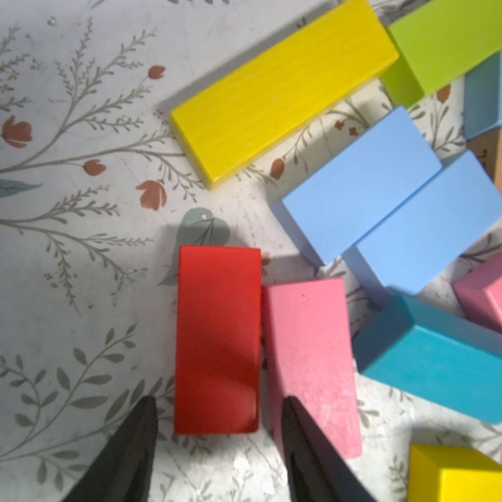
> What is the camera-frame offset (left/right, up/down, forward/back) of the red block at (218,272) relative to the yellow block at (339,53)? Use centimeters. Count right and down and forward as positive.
-4.6, 7.8, -0.9
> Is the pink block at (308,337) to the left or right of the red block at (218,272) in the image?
right
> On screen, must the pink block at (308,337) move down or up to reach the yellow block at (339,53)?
up
